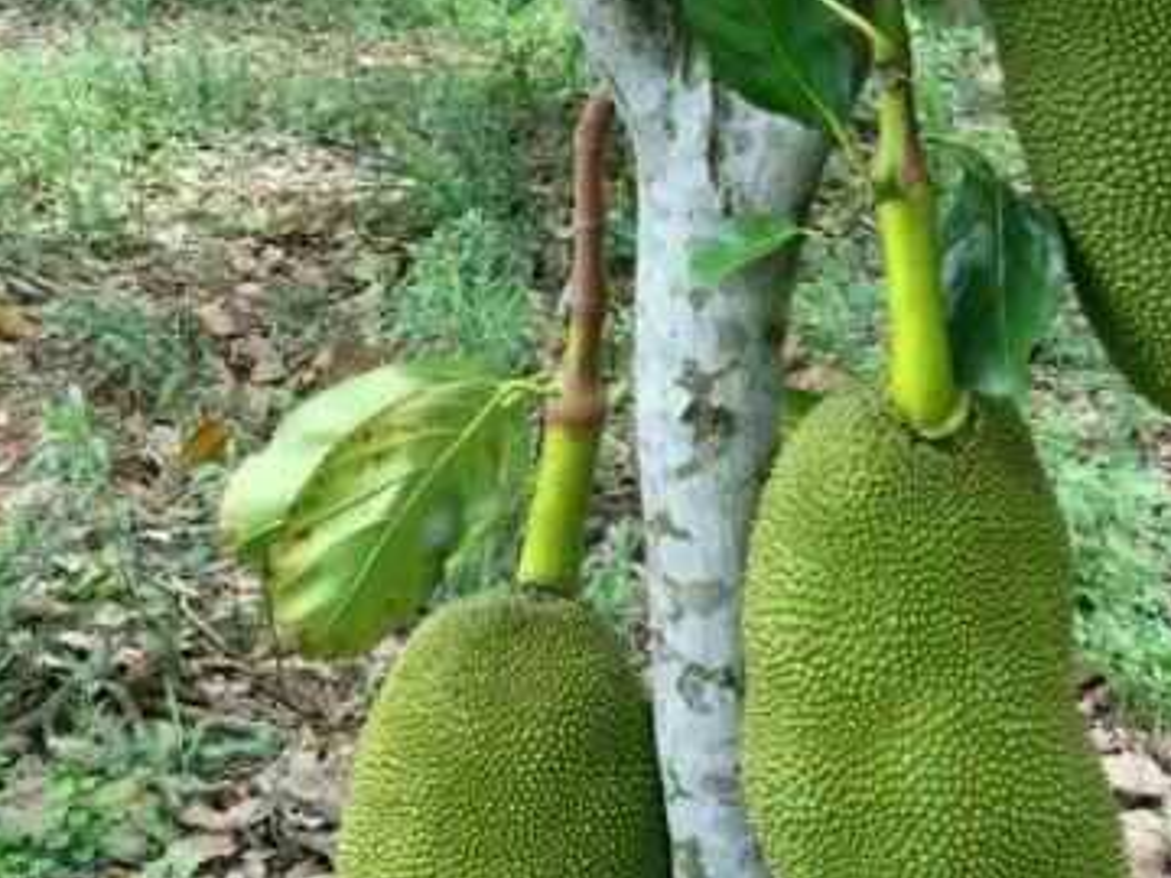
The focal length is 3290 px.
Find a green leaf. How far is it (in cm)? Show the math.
Pixel: (391, 508)
Edges: (291, 638), (496, 375)
Apparent span = sqrt((496 - 291)^2 + (638 - 375)^2) = 333 px
Real span: about 17.9 cm
Depth = focal length * real span / apparent span = 3290 * 17.9 / 333 = 176.8 cm
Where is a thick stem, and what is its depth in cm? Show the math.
Pixel: (577, 378)
Edges: (557, 593), (603, 92)
Apparent span = sqrt((603 - 557)^2 + (593 - 92)^2) = 503 px
Real span: about 26.2 cm
Depth = focal length * real span / apparent span = 3290 * 26.2 / 503 = 171.4 cm
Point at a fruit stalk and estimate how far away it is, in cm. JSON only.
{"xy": [896, 138], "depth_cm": 147.5}
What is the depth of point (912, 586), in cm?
148.1
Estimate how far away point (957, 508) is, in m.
1.490
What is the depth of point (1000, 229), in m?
1.512
